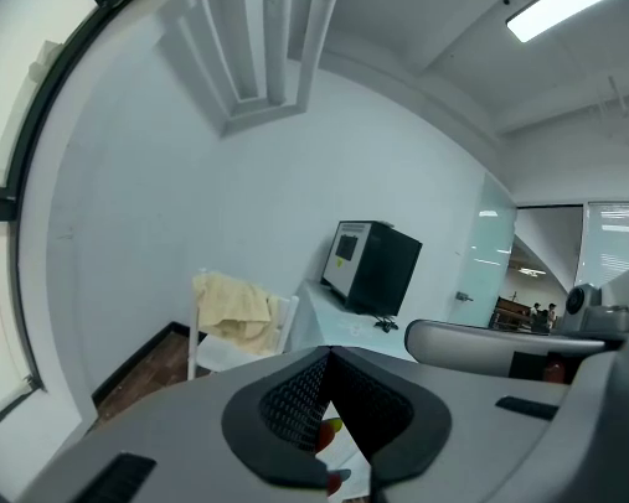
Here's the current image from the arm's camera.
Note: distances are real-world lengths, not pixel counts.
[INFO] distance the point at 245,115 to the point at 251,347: 1.6 metres
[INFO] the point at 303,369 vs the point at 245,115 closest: the point at 303,369
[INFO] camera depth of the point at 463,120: 1.5 metres
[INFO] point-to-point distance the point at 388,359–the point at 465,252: 2.2 metres
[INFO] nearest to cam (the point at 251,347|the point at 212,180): the point at 251,347
